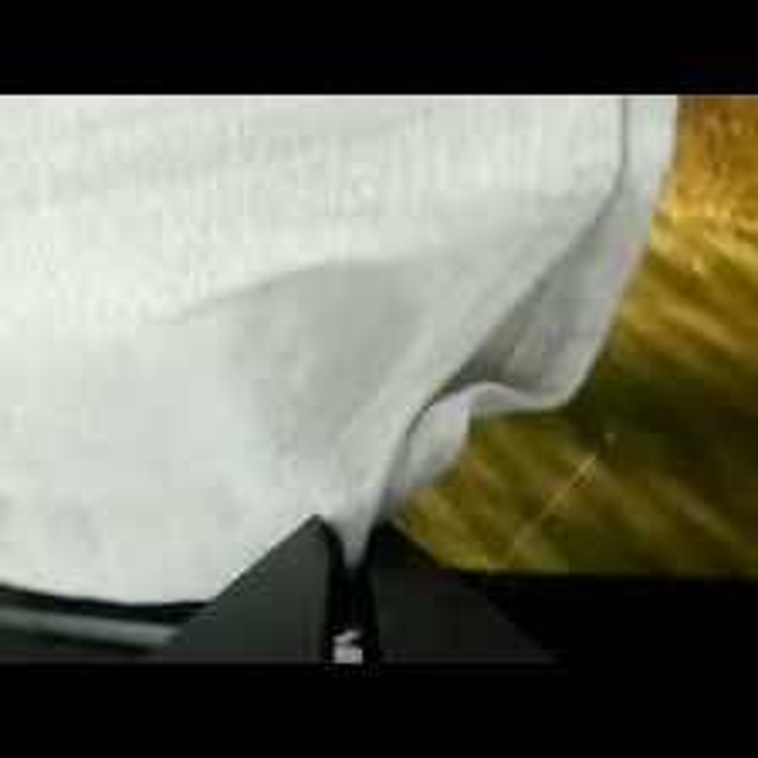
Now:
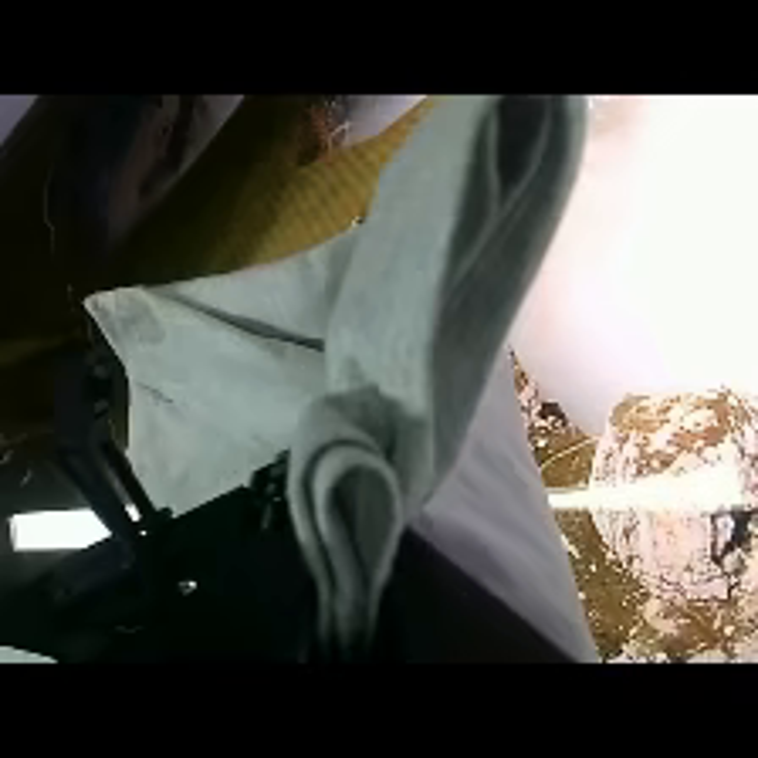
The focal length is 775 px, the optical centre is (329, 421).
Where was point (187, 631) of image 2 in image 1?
on the gripper
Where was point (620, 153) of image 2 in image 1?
out of view
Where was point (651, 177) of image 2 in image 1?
out of view
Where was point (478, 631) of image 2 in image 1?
on the gripper
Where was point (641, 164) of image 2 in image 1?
out of view
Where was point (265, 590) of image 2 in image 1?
on the gripper
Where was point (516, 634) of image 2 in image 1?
on the gripper
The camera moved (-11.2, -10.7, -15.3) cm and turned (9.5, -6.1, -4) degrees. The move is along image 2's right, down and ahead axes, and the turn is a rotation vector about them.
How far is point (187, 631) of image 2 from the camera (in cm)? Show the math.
Match in image 1: it moves with the camera, so can't triangulate
Depth by eye ≈ 10.6 cm
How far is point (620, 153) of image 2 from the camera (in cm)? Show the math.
Match in image 1: out of view, so can't triangulate
Depth by eye ≈ 39.1 cm
